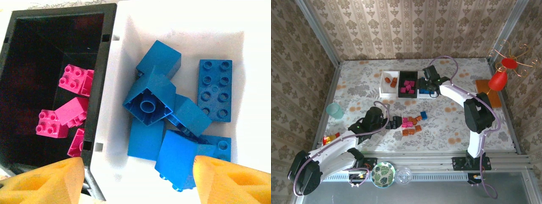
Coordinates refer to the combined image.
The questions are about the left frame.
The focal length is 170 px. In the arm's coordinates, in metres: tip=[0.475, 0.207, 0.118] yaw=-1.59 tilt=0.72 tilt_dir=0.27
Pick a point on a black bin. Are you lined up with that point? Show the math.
Black bin: pixel (97, 85)
Spot straight below the gripper: (155, 156)
Gap right in the picture ≈ -0.038 m
Gap up in the picture ≈ 0.058 m
Picture right, in the arm's axes = (cos(yaw), sin(yaw)) = (cos(-1.59), sin(-1.59)) = (-0.019, -1.000)
Picture up, in the arm's axes = (-sin(yaw), cos(yaw)) = (1.000, -0.019)
Move = gap right × picture right + gap up × picture up = -0.038 × (-0.019, -1.000) + 0.058 × (1.000, -0.019) = (0.059, 0.037) m
New position = tip + move = (0.475, 0.207) + (0.059, 0.037) = (0.534, 0.244) m
Length of the move = √(0.059² + 0.037²) = 0.070 m
Lined up (within 0.02 m)? 0.070 ≥ 0.02, so no
